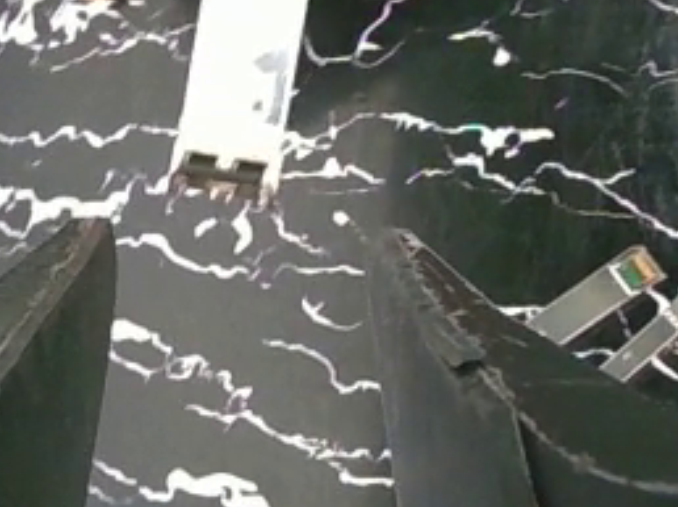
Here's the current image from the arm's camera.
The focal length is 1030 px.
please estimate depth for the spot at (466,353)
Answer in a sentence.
From where the picture was taken, the spot at (466,353) is about 10.0 centimetres away.
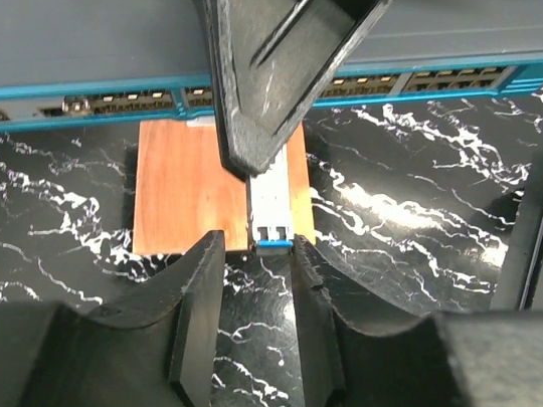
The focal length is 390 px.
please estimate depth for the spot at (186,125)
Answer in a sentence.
From where the picture was taken, the spot at (186,125) is about 52.9 centimetres away.
